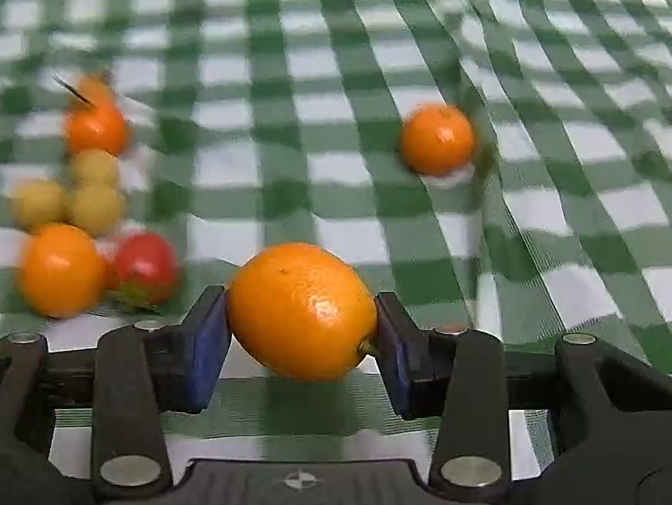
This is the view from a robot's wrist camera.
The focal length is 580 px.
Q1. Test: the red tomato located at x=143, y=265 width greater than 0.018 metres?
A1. Yes

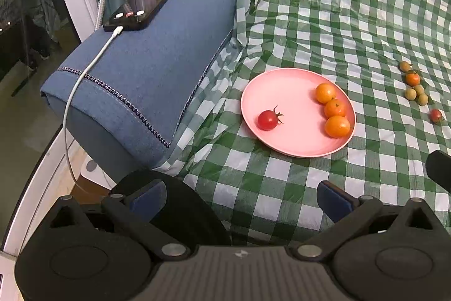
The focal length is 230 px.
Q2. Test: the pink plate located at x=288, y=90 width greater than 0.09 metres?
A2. Yes

